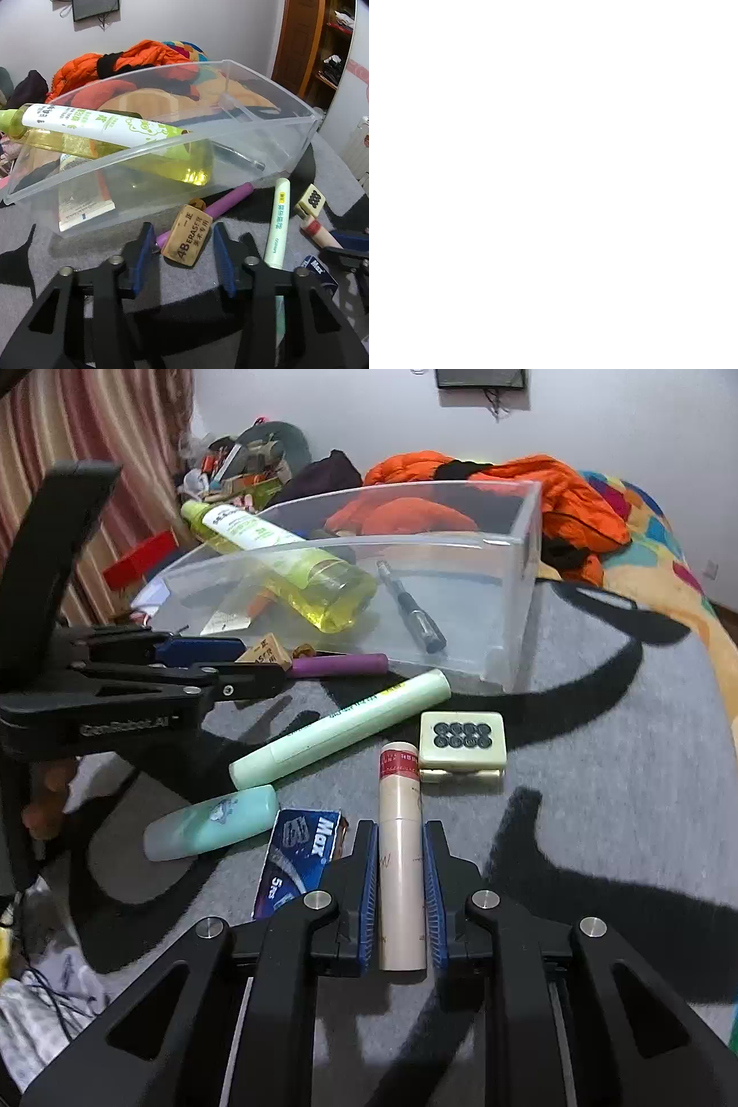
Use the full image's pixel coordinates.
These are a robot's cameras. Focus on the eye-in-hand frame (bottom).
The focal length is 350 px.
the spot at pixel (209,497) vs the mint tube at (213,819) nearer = mint tube at (213,819)
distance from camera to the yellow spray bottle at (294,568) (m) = 0.163
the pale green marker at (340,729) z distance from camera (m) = 0.149
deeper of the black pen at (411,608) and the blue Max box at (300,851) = black pen
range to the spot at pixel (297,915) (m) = 0.072
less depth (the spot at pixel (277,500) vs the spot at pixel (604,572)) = spot at pixel (604,572)
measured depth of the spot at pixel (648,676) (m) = 0.139
